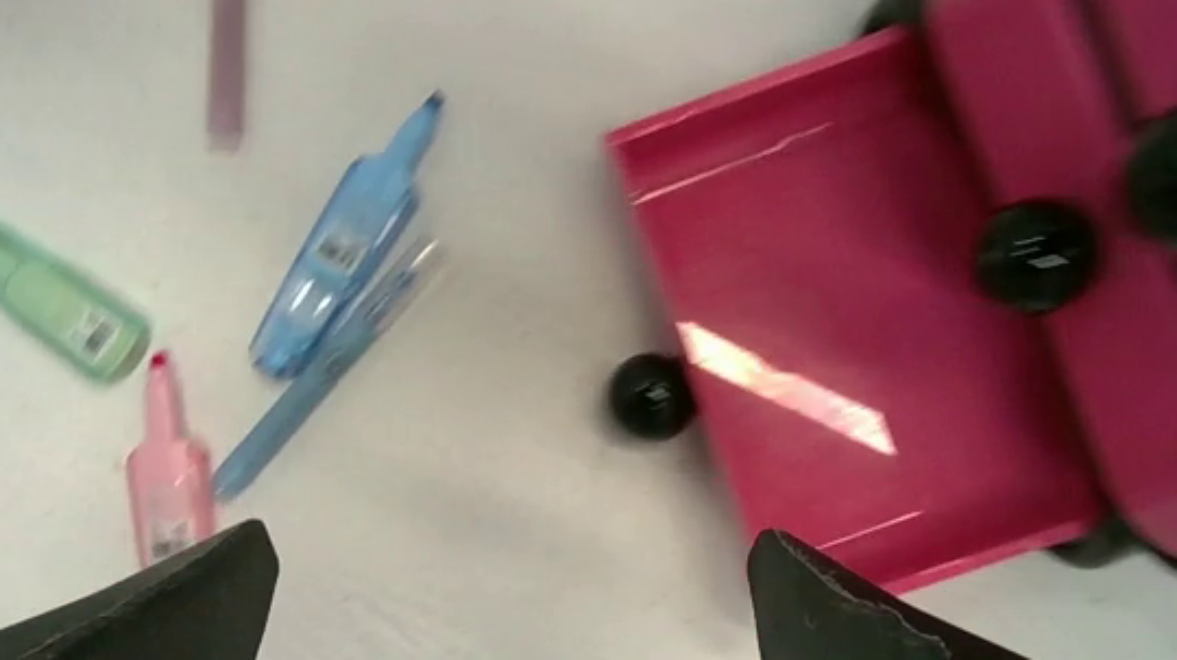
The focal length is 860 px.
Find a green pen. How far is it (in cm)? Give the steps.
Location: (92, 327)
Edge pixels: (15, 322), (62, 259)
Apparent size = sqrt((62 - 15)^2 + (322 - 259)^2) = 79 px
Real size ≈ 2.8 cm
Distance from the camera = focal length * real size / apparent size = 860 * 2.8 / 79 = 30.5 cm
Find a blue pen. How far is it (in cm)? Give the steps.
Location: (373, 203)
Edge pixels: (266, 371), (442, 95)
Apparent size = sqrt((442 - 266)^2 + (371 - 95)^2) = 327 px
Real size ≈ 11.8 cm
Distance from the camera = focal length * real size / apparent size = 860 * 11.8 / 327 = 31.0 cm
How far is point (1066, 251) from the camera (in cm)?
20.9
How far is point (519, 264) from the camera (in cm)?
31.2
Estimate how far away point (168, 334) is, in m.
0.311
